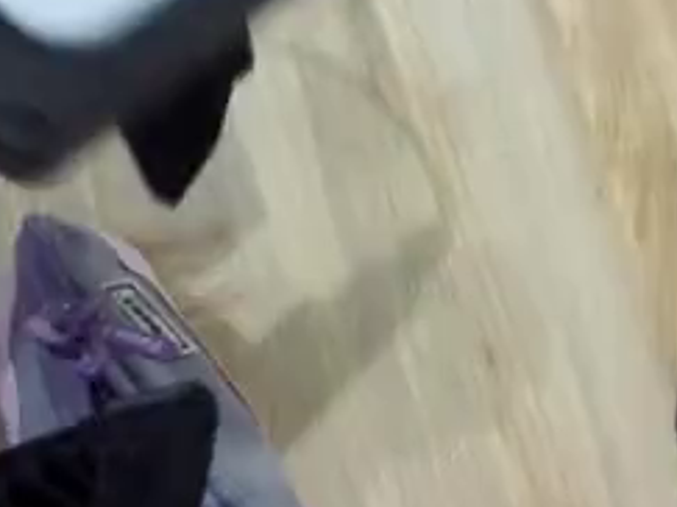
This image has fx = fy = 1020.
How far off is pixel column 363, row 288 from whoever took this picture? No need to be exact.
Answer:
~45 cm
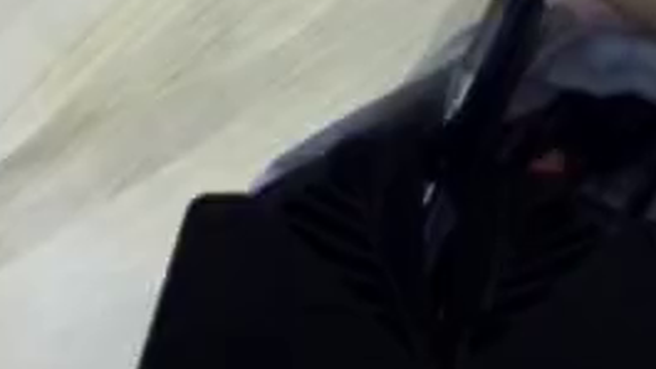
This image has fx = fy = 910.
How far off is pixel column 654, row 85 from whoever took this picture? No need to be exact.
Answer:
~21 cm
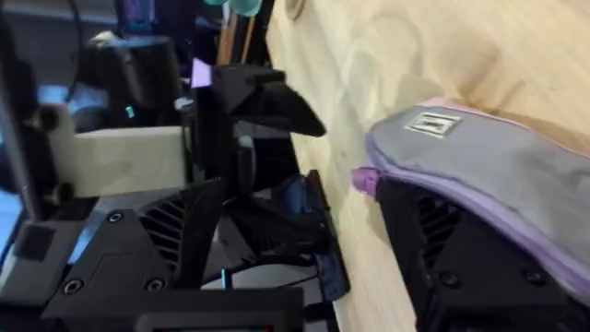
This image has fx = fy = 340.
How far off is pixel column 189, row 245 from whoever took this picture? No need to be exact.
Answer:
~14 cm
